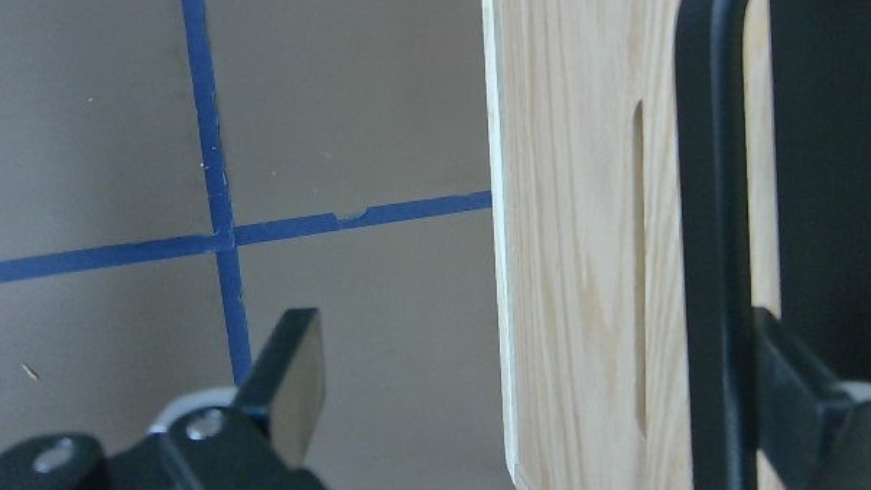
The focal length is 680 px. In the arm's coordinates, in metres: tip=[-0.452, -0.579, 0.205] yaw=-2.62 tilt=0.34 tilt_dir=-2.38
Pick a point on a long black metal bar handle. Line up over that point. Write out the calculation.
Long black metal bar handle: pixel (711, 18)
Where the gripper would land: (378, 195)
Error right in the picture ≈ 0.030 m
Error up in the picture ≈ 0.070 m
Picture right, in the arm's axes = (cos(yaw), sin(yaw)) = (cos(-2.62), sin(-2.62)) = (-0.867, -0.498)
Picture up, in the arm's axes = (-sin(yaw), cos(yaw)) = (0.498, -0.867)
Move = error right * picture right + error up * picture up = 0.030 * (-0.867, -0.498) + 0.070 * (0.498, -0.867) = (0.009, -0.076) m
New position = tip + move = (-0.452, -0.579) + (0.009, -0.076) = (-0.443, -0.655) m
Distance to move = sqrt(0.009^2 + (-0.076)^2) = 0.077 m
Lined up to begin with (within 0.02 m)? 0.077 >= 0.02, so no
